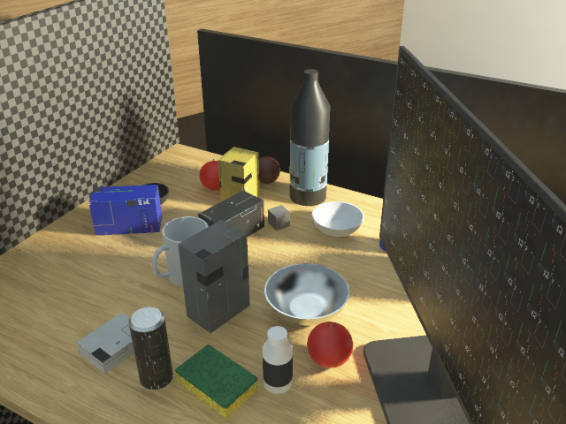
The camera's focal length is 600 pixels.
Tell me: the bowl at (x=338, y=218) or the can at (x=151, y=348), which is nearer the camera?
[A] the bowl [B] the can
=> B
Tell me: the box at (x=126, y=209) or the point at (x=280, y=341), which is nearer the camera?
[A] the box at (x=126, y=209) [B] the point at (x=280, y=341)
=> B
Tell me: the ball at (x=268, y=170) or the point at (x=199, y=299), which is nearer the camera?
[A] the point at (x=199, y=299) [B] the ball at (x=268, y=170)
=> A
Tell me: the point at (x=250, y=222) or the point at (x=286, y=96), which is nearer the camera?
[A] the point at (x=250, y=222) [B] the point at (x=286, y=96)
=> A
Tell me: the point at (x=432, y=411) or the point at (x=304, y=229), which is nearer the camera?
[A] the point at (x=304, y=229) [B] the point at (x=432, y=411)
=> B
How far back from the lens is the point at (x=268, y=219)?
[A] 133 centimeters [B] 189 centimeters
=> A
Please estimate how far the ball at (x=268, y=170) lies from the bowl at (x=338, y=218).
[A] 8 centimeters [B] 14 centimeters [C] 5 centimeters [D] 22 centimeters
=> D
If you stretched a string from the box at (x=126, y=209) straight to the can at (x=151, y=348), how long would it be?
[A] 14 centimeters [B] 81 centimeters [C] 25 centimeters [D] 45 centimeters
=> D
